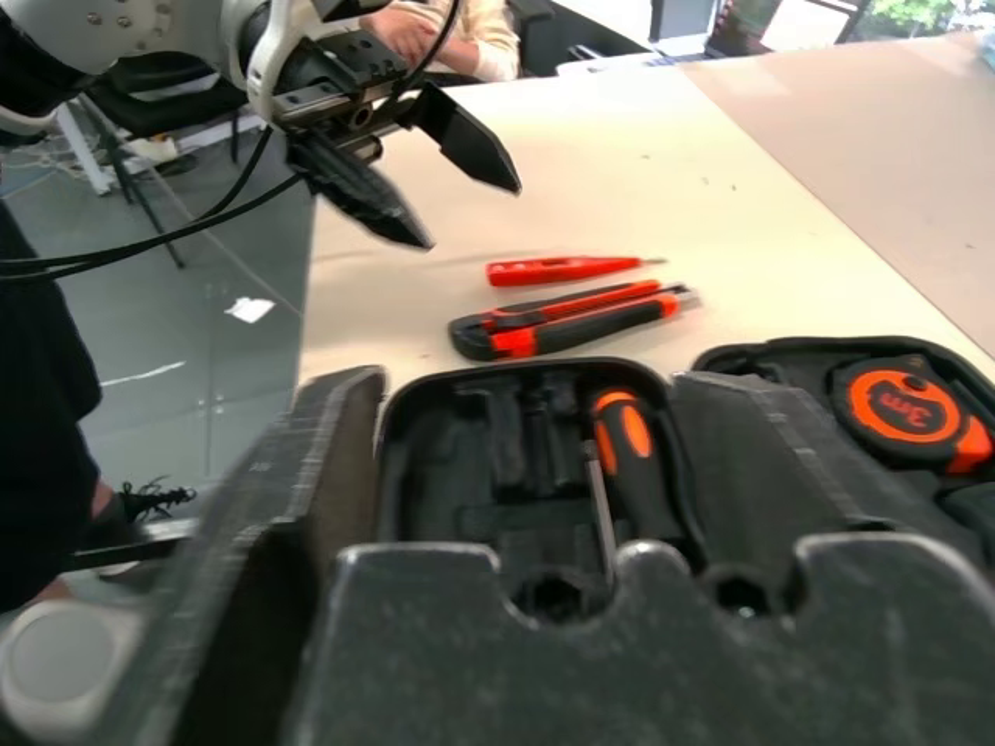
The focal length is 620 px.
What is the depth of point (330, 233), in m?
0.460
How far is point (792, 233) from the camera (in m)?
0.416
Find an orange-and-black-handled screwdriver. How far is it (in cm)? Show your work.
Location: (630, 454)
Opposite edges: (604, 475), (663, 459)
Span in the image = √((663 − 604)² + (475 − 459)²) = 61 px
True span ≈ 2.6 cm
Depth = focal length × true span / span in the image = 620 × 2.6 / 61 = 26.4 cm
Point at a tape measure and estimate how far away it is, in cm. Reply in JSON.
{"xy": [904, 412], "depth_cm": 27.5}
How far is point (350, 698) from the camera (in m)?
0.045
